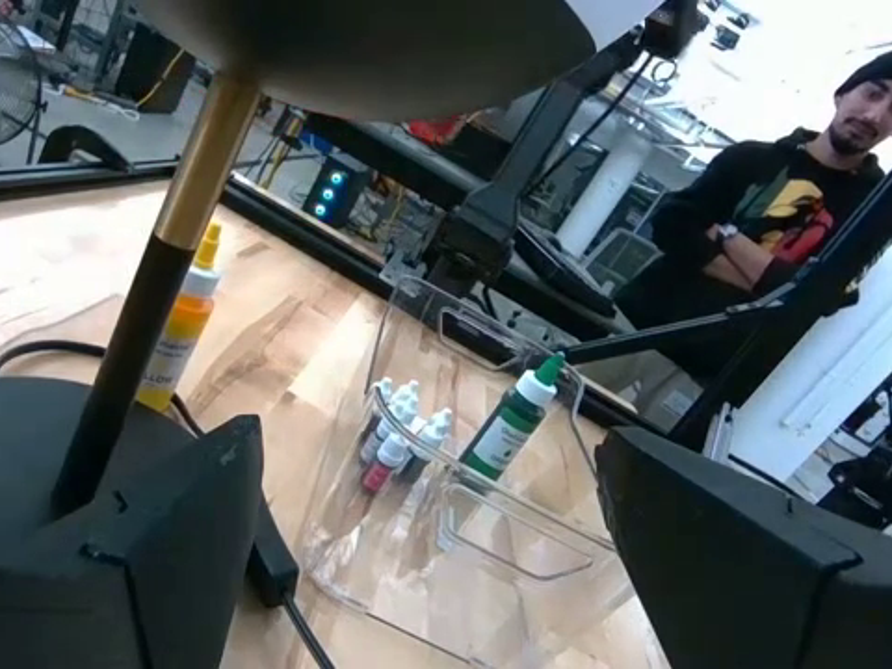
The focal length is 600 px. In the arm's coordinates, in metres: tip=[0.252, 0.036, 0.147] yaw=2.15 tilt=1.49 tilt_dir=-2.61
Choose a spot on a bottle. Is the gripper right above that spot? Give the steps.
Bottle: pixel (519, 411)
Where the gripper would land: below the image
Offset right in the image ≈ 0.136 m
Offset up in the image ≈ 0.243 m
Image right, in the arm's axes = (cos(yaw), sin(yaw)) = (cos(2.15), sin(2.15)) = (-0.547, 0.837)
Image up, in the arm's axes = (-sin(yaw), cos(yaw)) = (-0.837, -0.547)
Move = offset right × image right + offset up × image up = 0.136 × (-0.547, 0.837) + 0.243 × (-0.837, -0.547) = (-0.278, -0.019) m
Goal = tip + move = (0.252, 0.036) + (-0.278, -0.019) = (-0.026, 0.017) m
Length of the move = √((-0.278)² + (-0.019)²) = 0.279 m
Lined up (within 0.02 m)? 0.279 ≥ 0.02, so no
